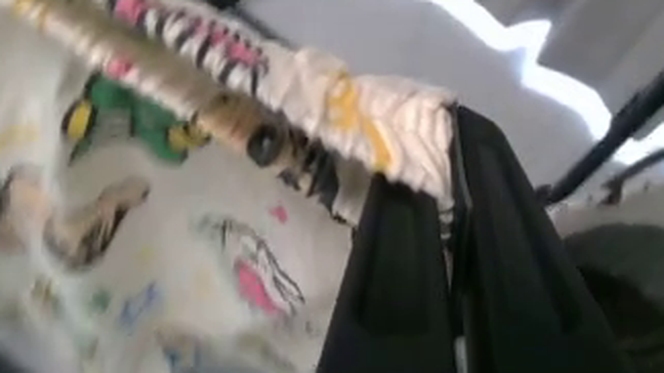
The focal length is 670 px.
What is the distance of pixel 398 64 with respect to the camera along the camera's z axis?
1.308 meters

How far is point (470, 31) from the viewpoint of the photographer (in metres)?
1.364

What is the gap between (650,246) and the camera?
35.49 inches

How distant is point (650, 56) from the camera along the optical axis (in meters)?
1.174

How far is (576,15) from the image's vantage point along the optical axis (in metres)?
1.224

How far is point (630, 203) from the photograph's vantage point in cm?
74.9

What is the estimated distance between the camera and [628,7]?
1139mm

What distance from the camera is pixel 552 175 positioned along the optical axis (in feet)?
4.121
